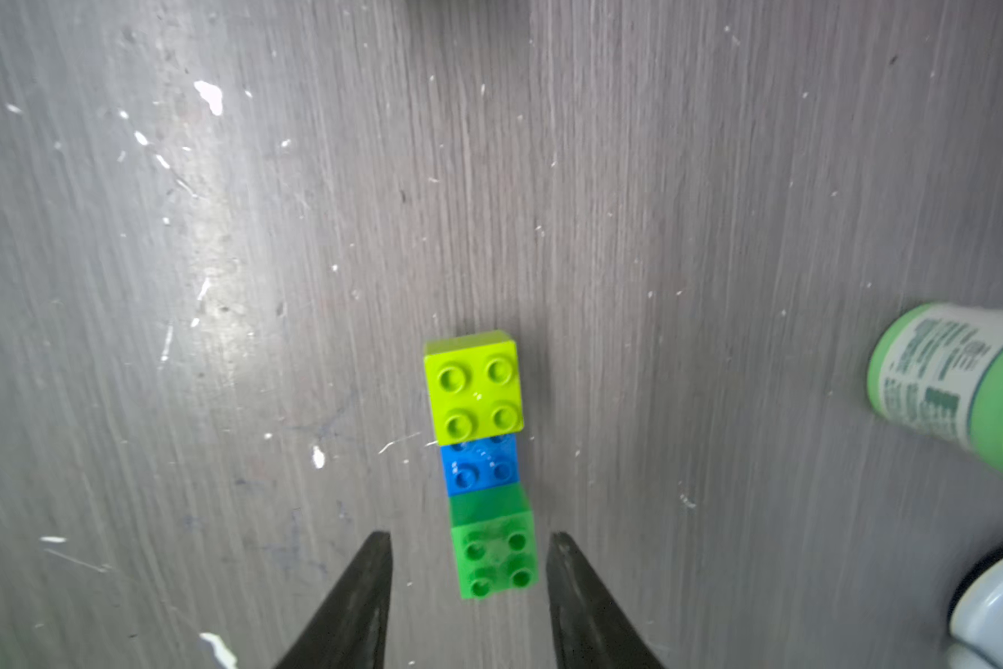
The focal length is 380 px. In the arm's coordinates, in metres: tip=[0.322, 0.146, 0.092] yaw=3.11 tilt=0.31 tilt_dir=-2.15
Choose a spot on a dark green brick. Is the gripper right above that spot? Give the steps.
Dark green brick: pixel (495, 556)
Where the gripper would land: (460, 441)
Offset right in the image: about 0.012 m
Offset up in the image: about -0.038 m
Image right, in the arm's axes = (cos(yaw), sin(yaw)) = (cos(3.11), sin(3.11)) = (-1.000, 0.032)
Image up, in the arm's axes = (-sin(yaw), cos(yaw)) = (-0.032, -1.000)
Move = offset right * image right + offset up * image up = 0.012 * (-1.000, 0.032) + (-0.038) * (-0.032, -1.000) = (-0.011, 0.038) m
New position = tip + move = (0.322, 0.146) + (-0.011, 0.038) = (0.311, 0.184) m
Length of the move = sqrt((-0.011)^2 + 0.038^2) = 0.040 m
Lined up (within 0.02 m)? 0.040 >= 0.02, so no
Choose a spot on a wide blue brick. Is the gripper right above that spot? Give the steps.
Wide blue brick: pixel (481, 466)
Where the gripper would land: (460, 441)
Offset right in the image: about 0.008 m
Offset up in the image: about -0.011 m
Image right, in the arm's axes = (cos(yaw), sin(yaw)) = (cos(3.11), sin(3.11)) = (-1.000, 0.032)
Image up, in the arm's axes = (-sin(yaw), cos(yaw)) = (-0.032, -1.000)
Move = offset right * image right + offset up * image up = 0.008 * (-1.000, 0.032) + (-0.011) * (-0.032, -1.000) = (-0.008, 0.011) m
New position = tip + move = (0.322, 0.146) + (-0.008, 0.011) = (0.314, 0.157) m
Length of the move = sqrt((-0.008)^2 + 0.011^2) = 0.014 m
Lined up (within 0.02 m)? 0.014 < 0.02, so yes
